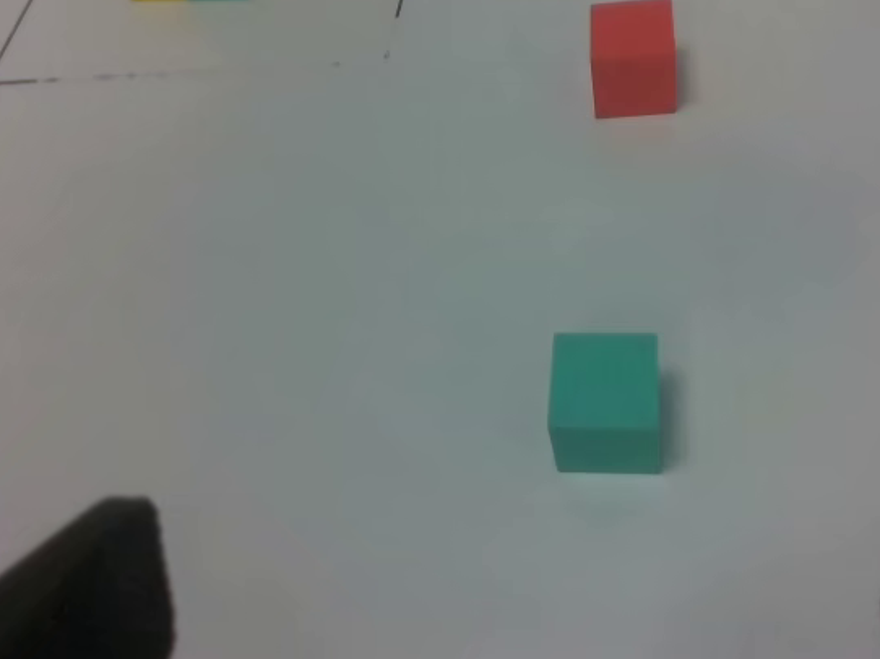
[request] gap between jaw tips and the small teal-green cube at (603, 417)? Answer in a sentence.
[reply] Measured from the fingertips, the small teal-green cube at (603, 417) is 24.5 cm away.
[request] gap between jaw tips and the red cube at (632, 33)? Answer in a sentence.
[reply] Measured from the fingertips, the red cube at (632, 33) is 39.3 cm away.
